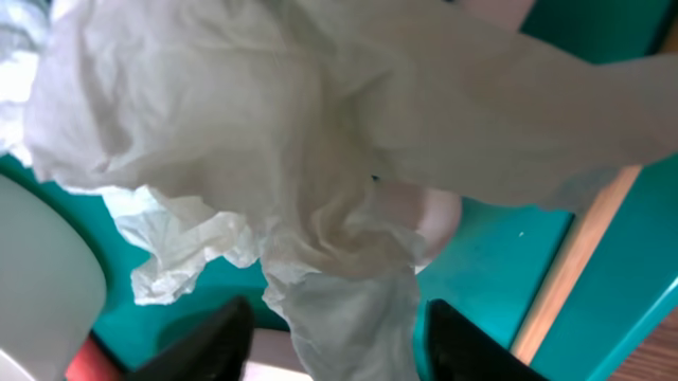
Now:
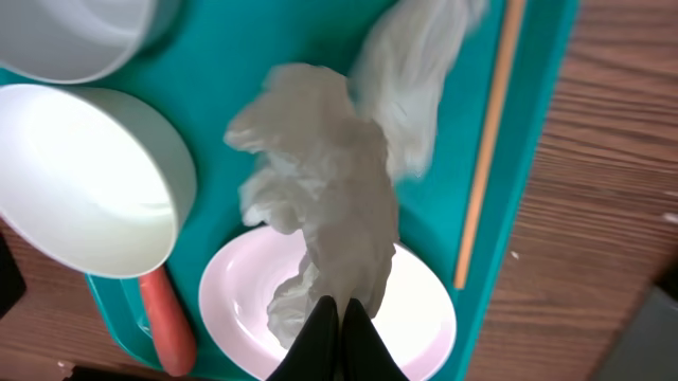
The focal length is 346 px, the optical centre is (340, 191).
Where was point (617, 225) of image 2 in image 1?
out of view
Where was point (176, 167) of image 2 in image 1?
[38, 287]
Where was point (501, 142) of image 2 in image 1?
[590, 281]
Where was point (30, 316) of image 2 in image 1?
out of view
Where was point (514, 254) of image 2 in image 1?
out of view
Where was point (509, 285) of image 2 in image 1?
out of view
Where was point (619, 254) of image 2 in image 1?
out of view
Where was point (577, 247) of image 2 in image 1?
out of view
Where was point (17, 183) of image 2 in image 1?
out of view
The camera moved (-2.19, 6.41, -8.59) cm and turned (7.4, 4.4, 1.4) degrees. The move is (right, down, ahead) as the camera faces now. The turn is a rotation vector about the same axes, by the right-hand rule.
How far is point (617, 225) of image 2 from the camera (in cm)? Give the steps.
Same point in image 1: out of view, so can't triangulate
Depth by eye ~ 20.9 cm
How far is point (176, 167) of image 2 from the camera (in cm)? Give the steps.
Same point in image 1: (38, 287)
Lens distortion: small
With the camera's turn undone = (38, 287) rotated by (-7.4, -4.4, -1.4) degrees = (-26, 356)
Parallax in x = -26 - 176 = -202 px
Pixels from centre = -26 - 340 = -366 px
Depth = (focal length * move right - pixels from centre * move ahead) / parallax = (346 * (-2.19) - (-366) * (-8.59)) / (-202) = (-757.74 - 3143.94) / (-202) = -3901.68 / (-202) = 19.3 cm
